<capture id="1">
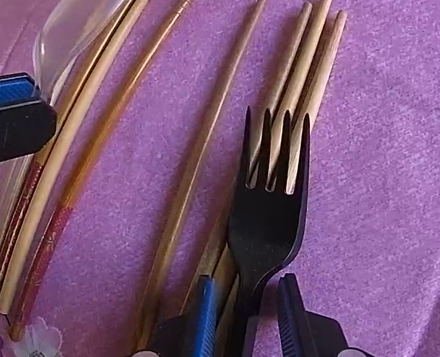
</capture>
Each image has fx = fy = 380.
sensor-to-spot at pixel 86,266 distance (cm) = 15.8
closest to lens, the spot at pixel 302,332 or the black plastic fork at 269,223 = spot at pixel 302,332
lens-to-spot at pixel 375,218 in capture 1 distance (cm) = 12.0
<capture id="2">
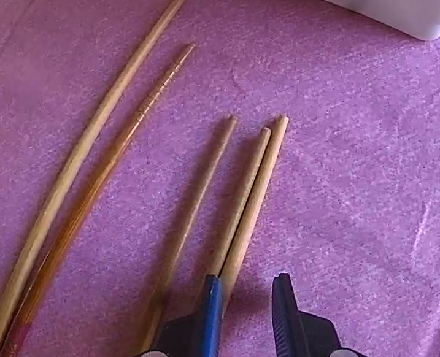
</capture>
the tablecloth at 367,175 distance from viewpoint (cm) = 13.2
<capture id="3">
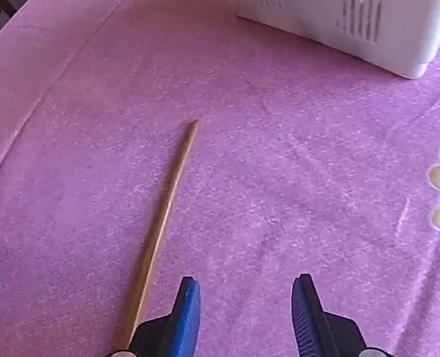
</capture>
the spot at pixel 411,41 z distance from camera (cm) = 16.1
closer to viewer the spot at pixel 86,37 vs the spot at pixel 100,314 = spot at pixel 100,314
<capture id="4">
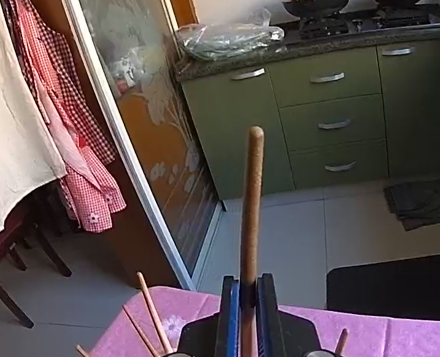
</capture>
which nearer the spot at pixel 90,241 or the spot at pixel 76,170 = spot at pixel 76,170
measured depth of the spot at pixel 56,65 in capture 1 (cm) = 9.8
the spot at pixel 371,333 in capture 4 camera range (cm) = 40.0
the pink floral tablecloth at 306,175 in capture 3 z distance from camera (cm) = 18.1
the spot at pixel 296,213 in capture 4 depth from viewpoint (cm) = 185.6
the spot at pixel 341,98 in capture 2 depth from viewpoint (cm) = 14.1
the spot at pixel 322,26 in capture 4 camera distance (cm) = 162.4
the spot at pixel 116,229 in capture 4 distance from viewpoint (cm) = 143.9
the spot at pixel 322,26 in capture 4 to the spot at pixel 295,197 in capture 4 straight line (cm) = 86.9
